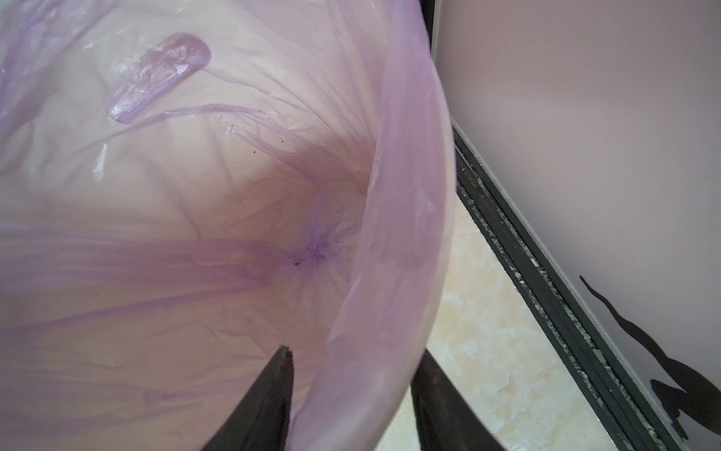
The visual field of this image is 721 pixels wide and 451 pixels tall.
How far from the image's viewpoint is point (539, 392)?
0.29 meters

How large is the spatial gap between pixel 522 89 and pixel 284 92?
0.24 metres

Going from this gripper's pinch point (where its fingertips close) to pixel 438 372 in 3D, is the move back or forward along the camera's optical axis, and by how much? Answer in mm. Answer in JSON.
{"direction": "back", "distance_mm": 19}

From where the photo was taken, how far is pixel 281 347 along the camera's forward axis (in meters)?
0.09

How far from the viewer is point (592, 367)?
305mm

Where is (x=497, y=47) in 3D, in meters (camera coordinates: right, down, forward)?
(0.157, -0.166, 0.269)

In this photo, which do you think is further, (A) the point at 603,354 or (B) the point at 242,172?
(A) the point at 603,354

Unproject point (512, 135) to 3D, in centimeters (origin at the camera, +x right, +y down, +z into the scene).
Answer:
(20.2, -9.1, 31.4)

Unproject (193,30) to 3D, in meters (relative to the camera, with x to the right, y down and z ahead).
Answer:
(-0.091, -0.100, 0.147)

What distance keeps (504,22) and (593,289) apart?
0.30 m

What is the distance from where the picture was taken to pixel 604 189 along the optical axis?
22.7 centimetres

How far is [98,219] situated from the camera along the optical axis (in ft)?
0.59

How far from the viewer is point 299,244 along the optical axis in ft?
0.94

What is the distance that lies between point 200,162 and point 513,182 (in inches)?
15.32

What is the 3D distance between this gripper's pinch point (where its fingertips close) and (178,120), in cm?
18.4

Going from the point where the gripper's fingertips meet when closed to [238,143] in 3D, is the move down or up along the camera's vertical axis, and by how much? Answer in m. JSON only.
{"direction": "up", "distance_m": 0.106}

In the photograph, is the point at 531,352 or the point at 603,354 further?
the point at 603,354

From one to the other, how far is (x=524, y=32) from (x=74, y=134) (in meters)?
0.35

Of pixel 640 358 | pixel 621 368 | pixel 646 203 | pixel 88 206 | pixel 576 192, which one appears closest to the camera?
pixel 88 206

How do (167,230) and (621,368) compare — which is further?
(621,368)

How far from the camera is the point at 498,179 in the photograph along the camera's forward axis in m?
0.40

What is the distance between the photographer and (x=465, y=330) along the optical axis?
327 millimetres

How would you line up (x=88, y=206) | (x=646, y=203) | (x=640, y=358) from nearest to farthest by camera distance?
(x=88, y=206) < (x=646, y=203) < (x=640, y=358)

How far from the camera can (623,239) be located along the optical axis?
0.766 feet

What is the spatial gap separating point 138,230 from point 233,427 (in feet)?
0.67

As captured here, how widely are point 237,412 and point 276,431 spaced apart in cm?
1.9

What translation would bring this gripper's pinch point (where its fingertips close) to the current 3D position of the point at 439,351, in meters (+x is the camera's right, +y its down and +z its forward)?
(0.117, 0.117, 0.235)
